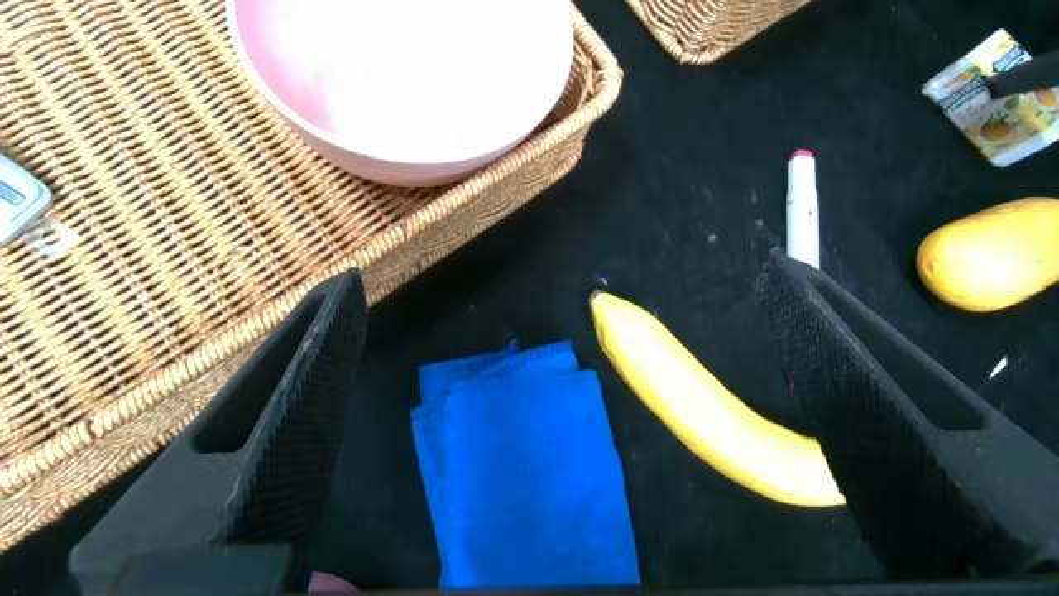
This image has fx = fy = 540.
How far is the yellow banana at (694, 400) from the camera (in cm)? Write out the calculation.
Physical size ≈ 15.1 cm
Edges: (594, 324), (831, 504)
Size in the image = √((831 - 594)² + (504 - 324)²) = 298 px
Depth = focal length · physical size / size in the image = 540 · 15.1 / 298 = 27.4 cm
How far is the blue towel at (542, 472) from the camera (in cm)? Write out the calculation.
Physical size ≈ 9.1 cm
Edges: (427, 492), (618, 459)
Size in the image = √((618 - 427)² + (492 - 459)²) = 194 px
Depth = focal length · physical size / size in the image = 540 · 9.1 / 194 = 25.3 cm
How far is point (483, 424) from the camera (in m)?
0.233
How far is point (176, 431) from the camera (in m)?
0.247
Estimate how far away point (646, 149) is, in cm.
33.4
